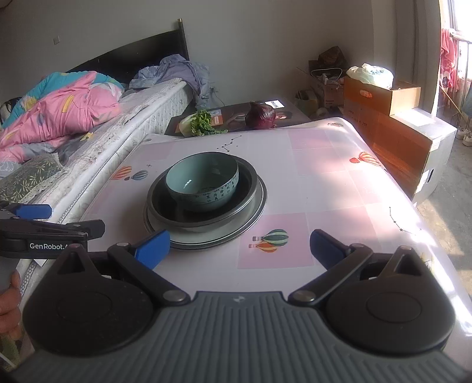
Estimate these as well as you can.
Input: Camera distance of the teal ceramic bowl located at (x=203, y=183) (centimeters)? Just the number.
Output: 37.8
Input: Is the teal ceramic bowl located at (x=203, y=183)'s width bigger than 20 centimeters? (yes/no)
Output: no
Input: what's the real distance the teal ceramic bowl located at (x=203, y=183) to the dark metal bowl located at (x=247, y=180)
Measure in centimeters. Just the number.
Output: 9.0
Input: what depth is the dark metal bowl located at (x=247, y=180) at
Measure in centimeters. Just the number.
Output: 33.0
